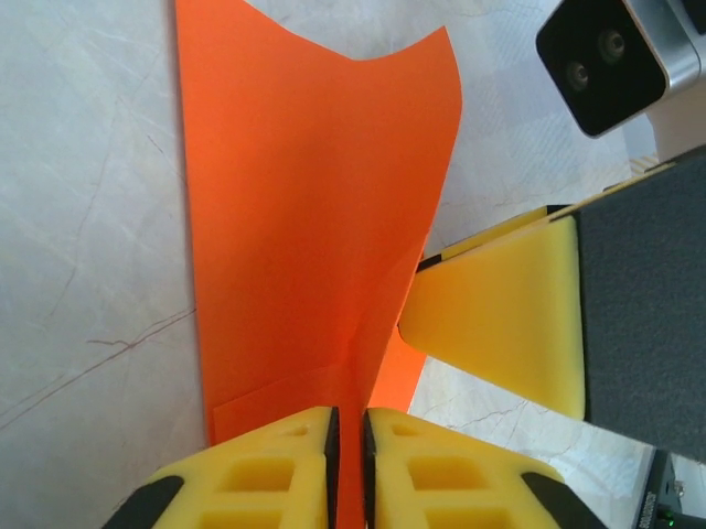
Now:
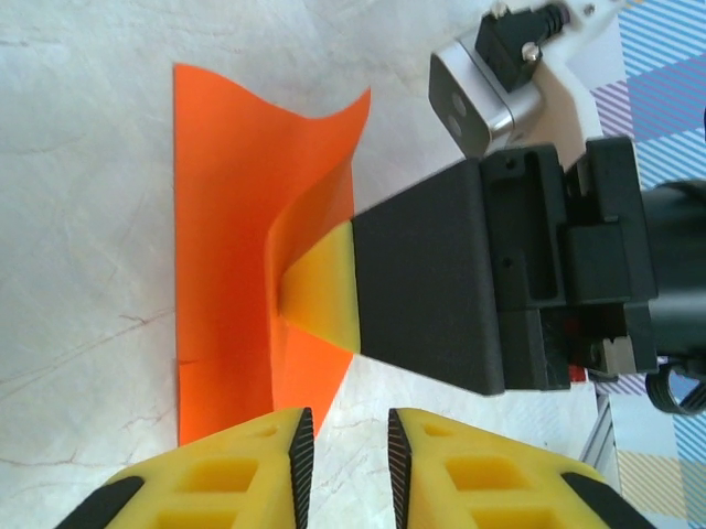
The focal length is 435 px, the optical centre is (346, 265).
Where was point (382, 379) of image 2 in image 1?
[456, 374]
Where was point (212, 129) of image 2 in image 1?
[203, 52]
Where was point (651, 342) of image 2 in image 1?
on the gripper
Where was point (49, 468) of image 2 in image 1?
out of view
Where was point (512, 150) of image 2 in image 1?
moved
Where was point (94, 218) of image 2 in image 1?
[27, 194]
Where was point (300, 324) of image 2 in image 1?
moved
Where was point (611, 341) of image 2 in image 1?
moved
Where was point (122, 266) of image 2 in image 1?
[85, 264]
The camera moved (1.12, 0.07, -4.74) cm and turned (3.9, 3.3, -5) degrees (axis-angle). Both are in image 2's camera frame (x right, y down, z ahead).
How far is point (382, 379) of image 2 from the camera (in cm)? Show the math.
Same point in image 1: (456, 374)
Lens distortion: small
Without the rotation = (456, 374) rotated by (-3.9, -3.3, 5) degrees = (420, 413)
Disparity in x = 420 − 382 = 38 px
Pixels from centre = 420 − 346 = 74 px
Depth = (focal length × move right − pixels from centre × move ahead) / disparity = (435 × 1.12 − 74 × (-4.74)) / 38 = (487.2 − (-350.76)) / 38 = 837.96 / 38 = 22.1 cm
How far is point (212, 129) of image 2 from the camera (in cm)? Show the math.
Same point in image 1: (203, 52)
Lens distortion: small
Without the rotation = (203, 52) rotated by (-3.9, -3.3, 5) degrees = (197, 71)
Disparity in y = 71 − 129 = -58 px
Pixels from centre = 71 − 265 = -194 px
Depth = (focal length × move down − pixels from centre × move ahead) / disparity = (435 × 0.07 − (-194) × (-4.74)) / (-58) = (30.45 − 919.56) / (-58) = -889.11 / (-58) = 15.3 cm
